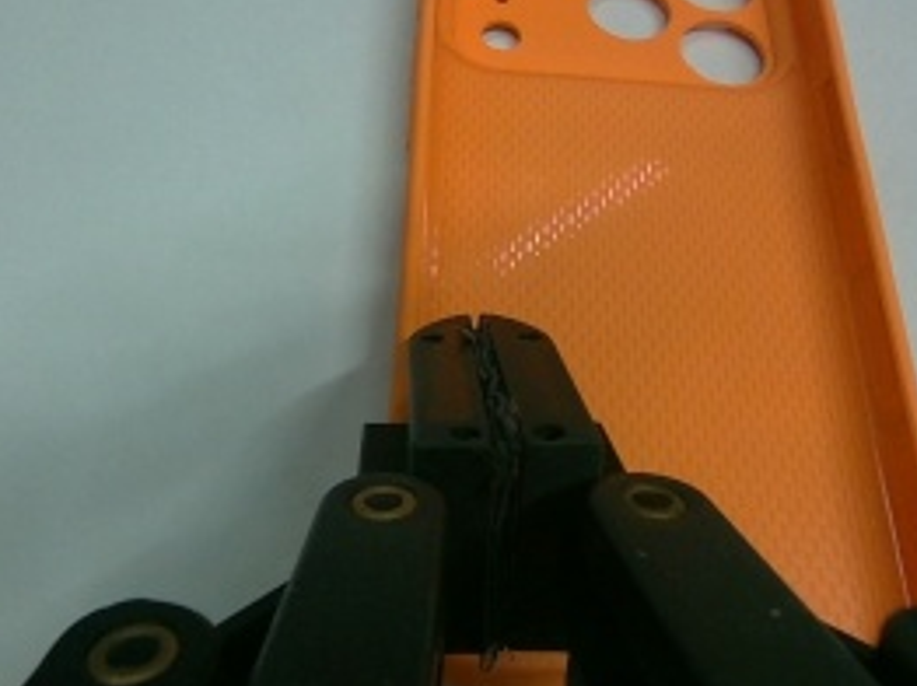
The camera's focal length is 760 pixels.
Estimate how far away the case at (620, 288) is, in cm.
12.5
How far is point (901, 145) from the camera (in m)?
0.143
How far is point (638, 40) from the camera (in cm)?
15.0
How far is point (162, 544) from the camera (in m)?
0.107
